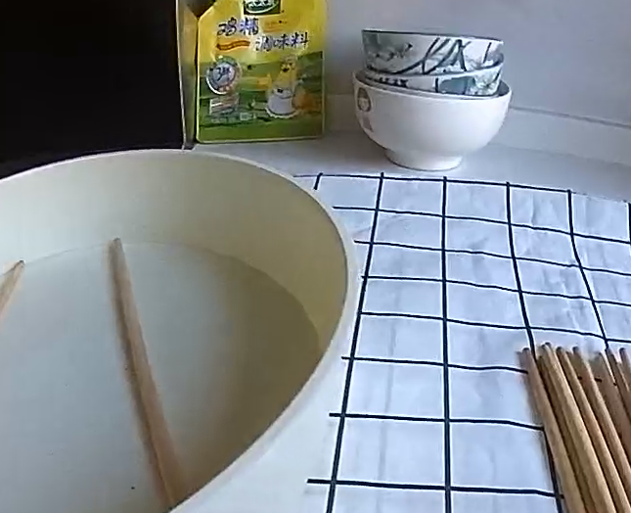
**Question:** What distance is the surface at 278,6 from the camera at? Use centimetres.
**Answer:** 56.3 centimetres

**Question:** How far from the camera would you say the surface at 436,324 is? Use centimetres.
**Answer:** 32.1 centimetres

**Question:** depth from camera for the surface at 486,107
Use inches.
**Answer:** 18.3 inches

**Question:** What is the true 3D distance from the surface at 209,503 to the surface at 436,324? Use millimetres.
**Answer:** 210 millimetres

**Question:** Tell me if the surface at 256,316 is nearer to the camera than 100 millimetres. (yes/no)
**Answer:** no

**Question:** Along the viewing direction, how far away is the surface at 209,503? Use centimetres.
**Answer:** 13.4 centimetres

